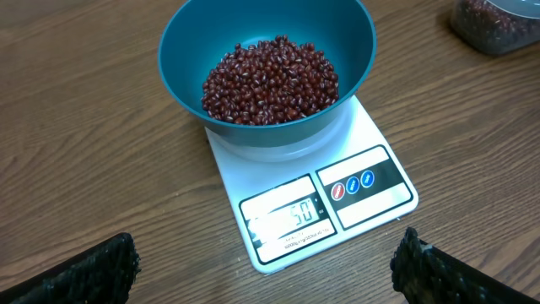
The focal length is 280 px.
**Please report the left/right offset of the white scale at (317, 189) from the gripper.
Options: right by 4 cm | left by 4 cm**
right by 4 cm

**Sideways distance, fingertips to the blue bowl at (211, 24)?
Options: left by 6 cm | right by 6 cm**
left by 6 cm

**How far past the fingertips, in the pointing direction, is the white scale?
Options: 13 cm | 19 cm**
13 cm

**How far above or below the gripper's pointing line does the blue bowl sit in the in-hand camera?
Options: down by 7 cm | up by 7 cm**
up by 7 cm

**How deep is the blue bowl relative to the fingertips, in the gripper's pointing direction?
Options: 6 cm | 40 cm | 22 cm | 12 cm**
22 cm

